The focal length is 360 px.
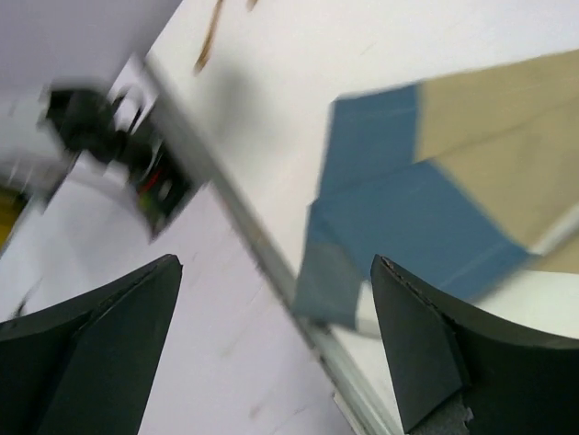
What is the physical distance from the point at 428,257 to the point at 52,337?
0.249m

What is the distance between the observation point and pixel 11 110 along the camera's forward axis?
410 millimetres

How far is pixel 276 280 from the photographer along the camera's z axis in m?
0.351

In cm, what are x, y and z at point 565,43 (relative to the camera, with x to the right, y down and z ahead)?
(19.5, -12.3, 25.3)

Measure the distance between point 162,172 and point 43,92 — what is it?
166mm

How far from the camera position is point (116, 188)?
60.4 centimetres

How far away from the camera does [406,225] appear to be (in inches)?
11.21

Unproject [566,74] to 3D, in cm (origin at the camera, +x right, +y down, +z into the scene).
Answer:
(19.2, -9.9, 24.7)

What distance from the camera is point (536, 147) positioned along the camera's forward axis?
24.6cm

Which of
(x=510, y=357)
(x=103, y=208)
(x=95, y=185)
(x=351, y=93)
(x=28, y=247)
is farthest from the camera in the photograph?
(x=28, y=247)

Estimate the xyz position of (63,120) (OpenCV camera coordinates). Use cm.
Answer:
(-25.9, -11.1, 41.2)

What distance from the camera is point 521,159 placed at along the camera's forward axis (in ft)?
0.816

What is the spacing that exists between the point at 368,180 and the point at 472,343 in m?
0.257

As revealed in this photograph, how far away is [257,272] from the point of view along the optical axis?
0.363 meters

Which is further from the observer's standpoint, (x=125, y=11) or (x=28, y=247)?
(x=28, y=247)

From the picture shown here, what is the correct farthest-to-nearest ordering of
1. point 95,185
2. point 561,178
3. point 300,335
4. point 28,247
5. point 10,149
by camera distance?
1. point 28,247
2. point 95,185
3. point 10,149
4. point 300,335
5. point 561,178

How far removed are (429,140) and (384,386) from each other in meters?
0.196

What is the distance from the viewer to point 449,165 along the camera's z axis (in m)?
0.278

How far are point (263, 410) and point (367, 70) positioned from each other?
33.2 centimetres

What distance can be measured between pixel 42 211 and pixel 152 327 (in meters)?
0.831

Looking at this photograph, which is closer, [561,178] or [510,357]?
[510,357]

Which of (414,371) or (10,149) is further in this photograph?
(10,149)

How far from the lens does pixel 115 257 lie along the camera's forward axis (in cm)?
54.1
